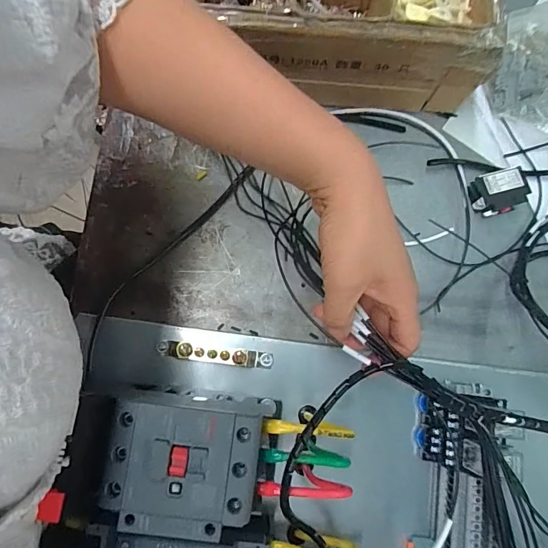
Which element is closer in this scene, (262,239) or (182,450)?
(182,450)

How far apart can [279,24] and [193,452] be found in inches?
12.90

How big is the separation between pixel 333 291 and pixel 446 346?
0.581 feet

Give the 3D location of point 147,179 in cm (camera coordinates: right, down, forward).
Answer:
(-12.7, -9.5, 41.8)

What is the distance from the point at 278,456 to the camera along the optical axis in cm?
29.0

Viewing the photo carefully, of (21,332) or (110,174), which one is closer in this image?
(21,332)

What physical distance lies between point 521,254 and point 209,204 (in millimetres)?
313

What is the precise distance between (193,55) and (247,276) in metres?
0.207

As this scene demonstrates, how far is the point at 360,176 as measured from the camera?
26.1cm

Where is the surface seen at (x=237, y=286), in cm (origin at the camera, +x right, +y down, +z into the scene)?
(-3.5, 1.2, 40.0)

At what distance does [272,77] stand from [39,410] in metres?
0.218

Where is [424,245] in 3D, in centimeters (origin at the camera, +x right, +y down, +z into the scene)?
(14.9, -2.8, 41.2)

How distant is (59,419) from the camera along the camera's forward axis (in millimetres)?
191

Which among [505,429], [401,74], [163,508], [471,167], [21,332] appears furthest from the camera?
[471,167]

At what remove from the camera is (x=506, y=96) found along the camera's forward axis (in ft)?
1.408

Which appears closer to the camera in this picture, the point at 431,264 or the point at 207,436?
the point at 207,436

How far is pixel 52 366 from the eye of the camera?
0.613 ft

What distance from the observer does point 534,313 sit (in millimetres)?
375

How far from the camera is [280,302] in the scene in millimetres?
398

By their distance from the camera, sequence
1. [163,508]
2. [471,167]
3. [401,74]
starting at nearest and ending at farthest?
[163,508], [401,74], [471,167]

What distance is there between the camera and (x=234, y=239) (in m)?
0.408

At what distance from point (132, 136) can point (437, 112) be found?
0.319 meters

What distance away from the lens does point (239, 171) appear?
0.420 metres
